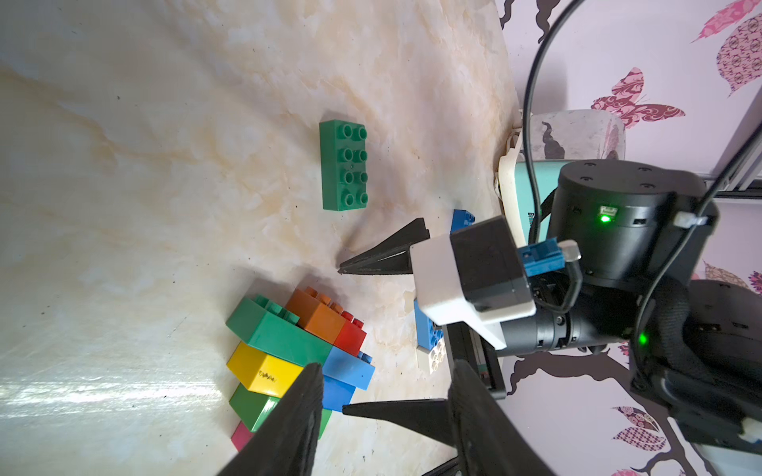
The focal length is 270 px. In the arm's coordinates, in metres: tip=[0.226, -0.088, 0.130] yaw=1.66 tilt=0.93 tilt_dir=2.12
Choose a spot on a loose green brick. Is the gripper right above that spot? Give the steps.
Loose green brick: at (343, 165)
Spot straight below the gripper: (260, 310)
Error right in the image ≈ 0.070 m
Error up in the image ≈ 0.084 m
Image right, in the arm's axes = (cos(yaw), sin(yaw)) = (cos(1.66), sin(1.66)) = (-0.089, 0.996)
Image up, in the arm's axes = (-sin(yaw), cos(yaw)) = (-0.996, -0.089)
Move = error right × image right + error up × image up = 0.070 × (-0.089, 0.996) + 0.084 × (-0.996, -0.089) = (-0.090, 0.062) m
Goal = tip + move = (0.226, -0.088) + (-0.090, 0.062) = (0.136, -0.026) m
Length of the move = √((-0.090)² + 0.062²) = 0.109 m
Lined up (within 0.02 m)? 0.109 ≥ 0.02, so no
